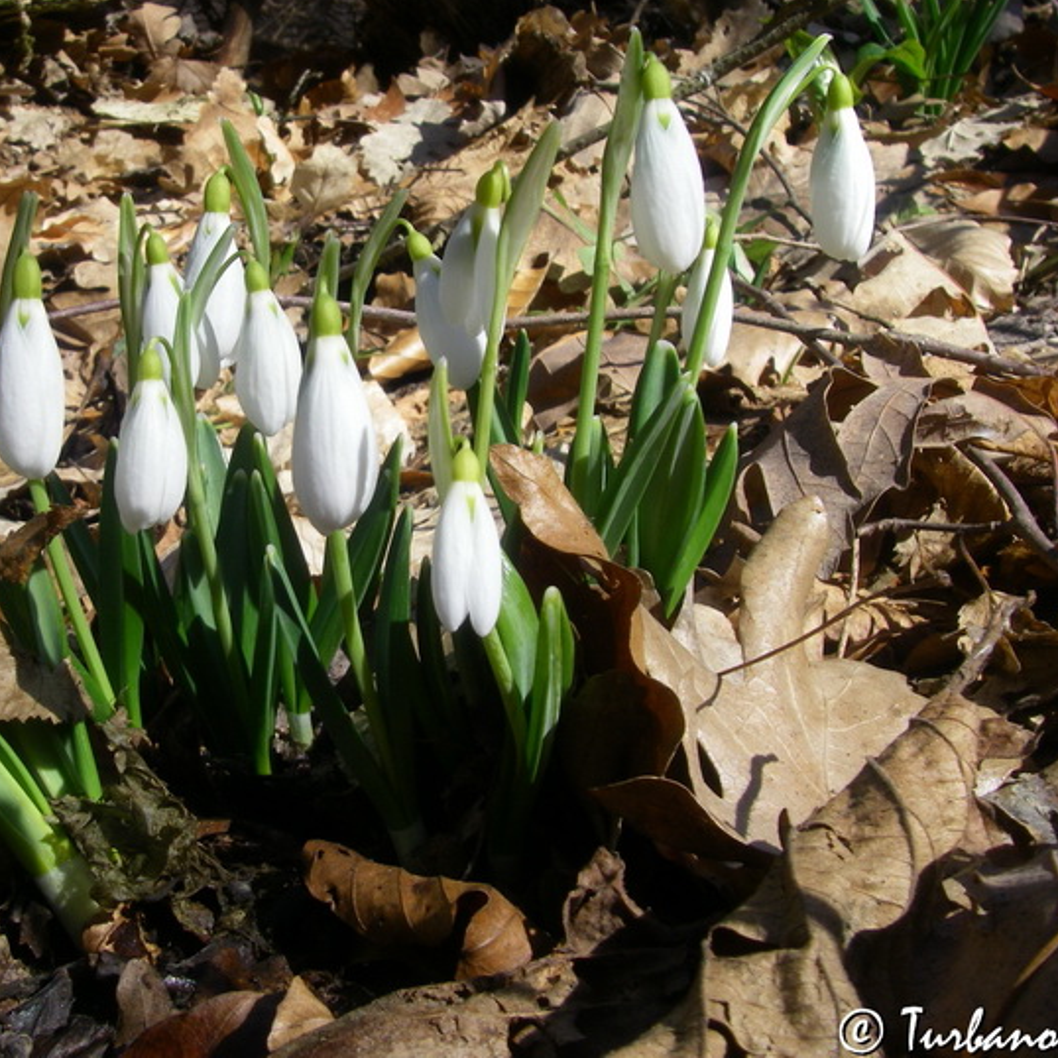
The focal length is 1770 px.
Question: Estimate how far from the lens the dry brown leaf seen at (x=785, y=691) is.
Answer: 0.209m

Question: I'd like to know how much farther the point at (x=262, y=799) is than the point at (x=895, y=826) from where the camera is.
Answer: 0.043m

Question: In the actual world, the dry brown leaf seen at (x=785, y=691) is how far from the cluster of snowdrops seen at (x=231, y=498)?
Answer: 0.070m

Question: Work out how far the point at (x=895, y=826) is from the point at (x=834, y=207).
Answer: 0.071m

